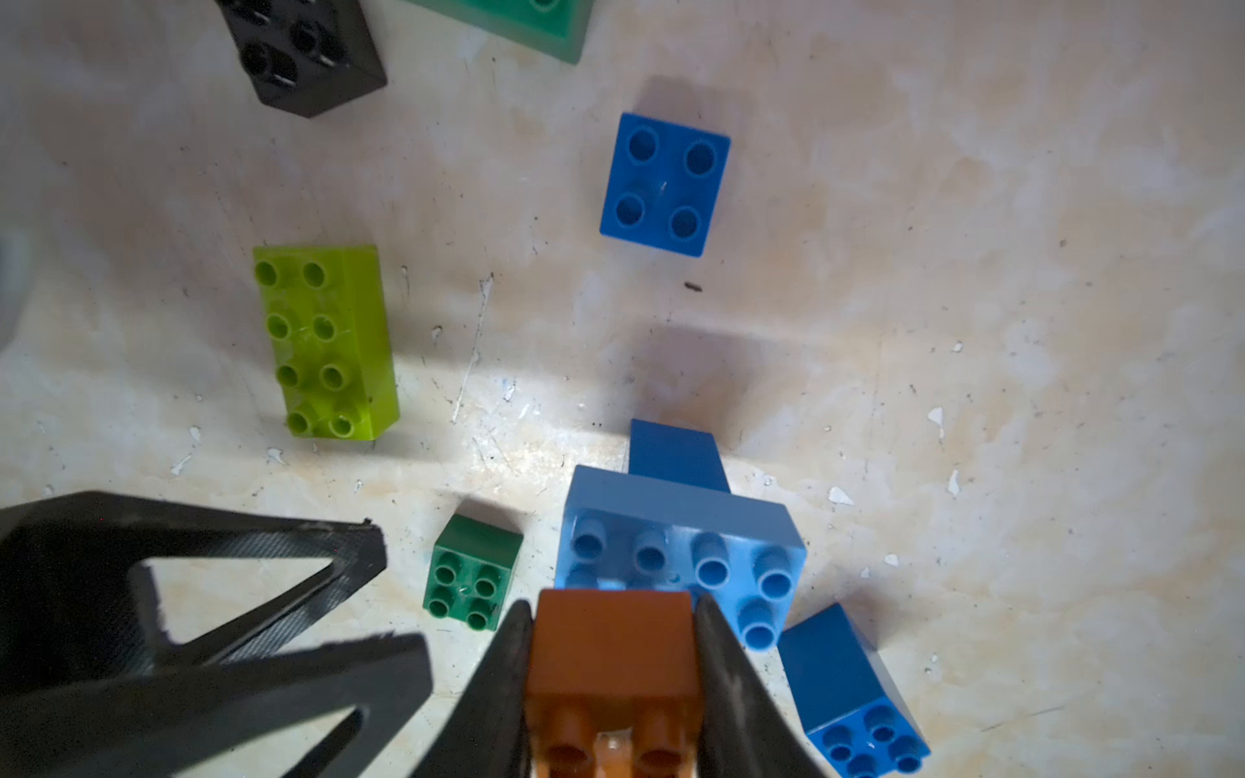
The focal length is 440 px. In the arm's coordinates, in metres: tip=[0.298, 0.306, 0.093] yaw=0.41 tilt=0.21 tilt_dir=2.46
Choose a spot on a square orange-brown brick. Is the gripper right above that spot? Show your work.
Square orange-brown brick: pixel (616, 666)
Spot straight below the gripper: (611, 623)
Offset right in the picture ≈ 0.002 m
Offset up in the picture ≈ 0.007 m, ignoring height (the point only appears below the landing spot because of the viewpoint)
Picture right, in the arm's axes = (cos(yaw), sin(yaw)) = (cos(0.41), sin(0.41)) = (0.917, 0.399)
Picture up, in the arm's axes = (-sin(yaw), cos(yaw)) = (-0.399, 0.917)
Move = offset right × picture right + offset up × picture up = 0.002 × (0.917, 0.399) + 0.007 × (-0.399, 0.917) = (-0.001, 0.007) m
Goal = tip + move = (0.298, 0.306) + (-0.001, 0.007) = (0.297, 0.313) m
Length of the move = √((-0.001)² + 0.007²) = 0.007 m
Lined up (within 0.02 m)? 0.007 < 0.02, so yes
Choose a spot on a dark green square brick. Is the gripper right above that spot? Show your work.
Dark green square brick: pixel (477, 549)
Spot straight below the gripper: (611, 623)
Offset right in the picture ≈ -0.060 m
Offset up in the picture ≈ -0.035 m, ignoring height (the point only appears above the landing spot because of the viewpoint)
Picture right, in the arm's axes = (cos(yaw), sin(yaw)) = (cos(0.41), sin(0.41)) = (0.917, 0.399)
Picture up, in the arm's axes = (-sin(yaw), cos(yaw)) = (-0.399, 0.917)
Move = offset right × picture right + offset up × picture up = -0.060 × (0.917, 0.399) + (-0.035) × (-0.399, 0.917) = (-0.041, -0.056) m
Goal = tip + move = (0.298, 0.306) + (-0.041, -0.056) = (0.257, 0.250) m
Length of the move = √((-0.041)² + (-0.056)²) = 0.069 m
Lined up (within 0.02 m)? 0.069 ≥ 0.02, so no
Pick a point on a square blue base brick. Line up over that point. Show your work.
Square blue base brick: pixel (668, 168)
Spot straight below the gripper: (611, 623)
Offset right in the picture ≈ 0.009 m
Offset up in the picture ≈ 0.094 m
Picture right, in the arm's axes = (cos(yaw), sin(yaw)) = (cos(0.41), sin(0.41)) = (0.917, 0.399)
Picture up, in the arm's axes = (-sin(yaw), cos(yaw)) = (-0.399, 0.917)
Move = offset right × picture right + offset up × picture up = 0.009 × (0.917, 0.399) + 0.094 × (-0.399, 0.917) = (-0.029, 0.090) m
Goal = tip + move = (0.298, 0.306) + (-0.029, 0.090) = (0.269, 0.396) m
Length of the move = √((-0.029)² + 0.090²) = 0.095 m
Lined up to begin with (within 0.02 m)? 0.095 ≥ 0.02, so no
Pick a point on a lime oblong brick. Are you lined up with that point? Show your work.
Lime oblong brick: pixel (321, 295)
Spot straight below the gripper: (611, 623)
Offset right in the picture ≈ -0.102 m
Offset up in the picture ≈ 0.059 m
Picture right, in the arm's axes = (cos(yaw), sin(yaw)) = (cos(0.41), sin(0.41)) = (0.917, 0.399)
Picture up, in the arm's axes = (-sin(yaw), cos(yaw)) = (-0.399, 0.917)
Move = offset right × picture right + offset up × picture up = -0.102 × (0.917, 0.399) + 0.059 × (-0.399, 0.917) = (-0.117, 0.013) m
Goal = tip + move = (0.298, 0.306) + (-0.117, 0.013) = (0.181, 0.319) m
Length of the move = √((-0.117)² + 0.013²) = 0.118 m
Lined up (within 0.02 m)? 0.118 ≥ 0.02, so no
